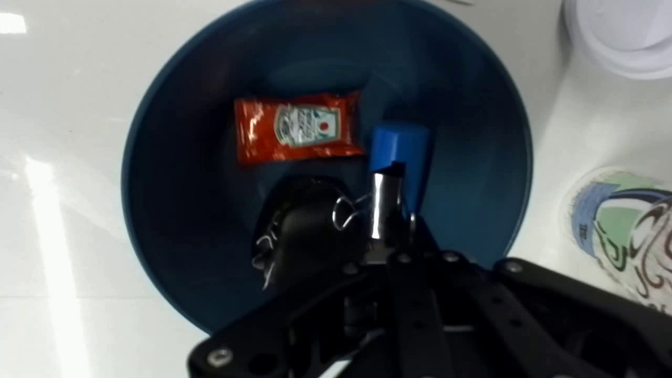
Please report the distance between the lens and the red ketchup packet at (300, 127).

The red ketchup packet at (300, 127) sits about 19.2 centimetres away.

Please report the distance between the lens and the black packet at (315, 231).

The black packet at (315, 231) sits about 16.9 centimetres away.

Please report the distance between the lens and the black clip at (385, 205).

The black clip at (385, 205) sits about 16.6 centimetres away.

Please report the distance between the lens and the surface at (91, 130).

The surface at (91, 130) sits about 19.6 centimetres away.

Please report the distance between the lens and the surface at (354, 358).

The surface at (354, 358) sits about 8.9 centimetres away.

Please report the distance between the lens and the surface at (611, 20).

The surface at (611, 20) sits about 20.1 centimetres away.

